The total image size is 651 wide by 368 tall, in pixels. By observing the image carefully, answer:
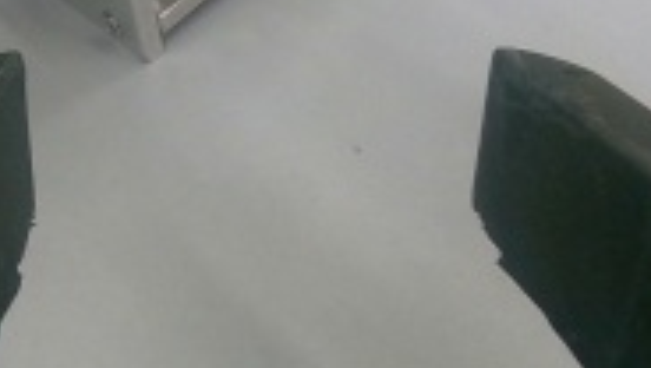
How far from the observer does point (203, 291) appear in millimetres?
177

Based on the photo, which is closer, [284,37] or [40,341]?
[40,341]

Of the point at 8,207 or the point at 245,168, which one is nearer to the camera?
the point at 8,207

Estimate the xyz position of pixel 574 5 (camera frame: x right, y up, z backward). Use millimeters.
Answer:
(69, 51, -226)

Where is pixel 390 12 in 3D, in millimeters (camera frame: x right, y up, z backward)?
(18, 49, -223)

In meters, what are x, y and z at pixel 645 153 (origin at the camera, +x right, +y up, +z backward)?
(0.031, 0.003, -0.081)

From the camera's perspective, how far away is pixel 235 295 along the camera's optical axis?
17.7 cm

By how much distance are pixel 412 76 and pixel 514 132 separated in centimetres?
11.4

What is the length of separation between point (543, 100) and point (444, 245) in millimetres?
95

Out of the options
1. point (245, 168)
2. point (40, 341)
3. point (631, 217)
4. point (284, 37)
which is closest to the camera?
point (631, 217)

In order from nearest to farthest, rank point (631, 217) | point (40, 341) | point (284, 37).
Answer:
point (631, 217) < point (40, 341) < point (284, 37)

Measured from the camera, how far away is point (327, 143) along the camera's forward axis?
7.84 inches

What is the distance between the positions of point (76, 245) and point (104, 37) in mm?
67

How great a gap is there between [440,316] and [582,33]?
9.4 centimetres

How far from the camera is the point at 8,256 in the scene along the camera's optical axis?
0.088m

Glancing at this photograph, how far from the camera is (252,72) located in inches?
8.26

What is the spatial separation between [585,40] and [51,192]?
14.8 centimetres

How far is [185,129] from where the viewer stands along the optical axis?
199mm

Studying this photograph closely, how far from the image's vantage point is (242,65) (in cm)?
21.1

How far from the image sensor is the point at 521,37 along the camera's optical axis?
220 millimetres

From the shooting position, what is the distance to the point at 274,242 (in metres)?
0.184

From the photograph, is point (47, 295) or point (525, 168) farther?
point (47, 295)

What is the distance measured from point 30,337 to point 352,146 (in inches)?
3.56
